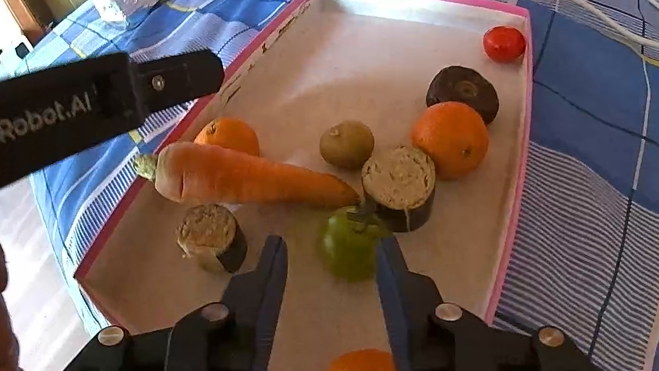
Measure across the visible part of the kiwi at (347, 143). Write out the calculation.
True size ≈ 2.7 cm
Endpoints: (338, 169), (355, 120)
Apparent size = √((355 − 338)² + (169 − 120)²) = 52 px
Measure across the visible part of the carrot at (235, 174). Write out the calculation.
True size ≈ 8.8 cm
Endpoints: (155, 172), (336, 177)
Apparent size = √((336 − 155)² + (177 − 172)²) = 181 px
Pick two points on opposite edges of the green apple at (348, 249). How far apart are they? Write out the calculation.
True size ≈ 3.2 cm
Endpoints: (337, 277), (365, 208)
Apparent size = √((365 − 337)² + (277 − 208)²) = 74 px
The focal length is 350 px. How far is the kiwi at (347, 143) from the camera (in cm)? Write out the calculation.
Distance from the camera = focal length × true size ÷ apparent size = 350 × 2.7 ÷ 52 = 18.2 cm
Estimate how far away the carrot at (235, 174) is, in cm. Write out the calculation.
Distance from the camera = focal length × true size ÷ apparent size = 350 × 8.8 ÷ 181 = 17.0 cm
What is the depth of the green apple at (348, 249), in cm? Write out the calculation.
Distance from the camera = focal length × true size ÷ apparent size = 350 × 3.2 ÷ 74 = 15.1 cm
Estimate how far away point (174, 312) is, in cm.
15.5
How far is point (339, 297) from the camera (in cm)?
14.9
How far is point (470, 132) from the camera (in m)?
0.155
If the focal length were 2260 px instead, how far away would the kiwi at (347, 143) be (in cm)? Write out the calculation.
Distance from the camera = focal length × true size ÷ apparent size = 2260 × 2.7 ÷ 52 = 117.3 cm
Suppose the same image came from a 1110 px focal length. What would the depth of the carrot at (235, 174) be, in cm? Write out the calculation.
Distance from the camera = focal length × true size ÷ apparent size = 1110 × 8.8 ÷ 181 = 54.0 cm
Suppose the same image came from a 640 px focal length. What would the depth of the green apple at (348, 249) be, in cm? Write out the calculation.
Distance from the camera = focal length × true size ÷ apparent size = 640 × 3.2 ÷ 74 = 27.7 cm
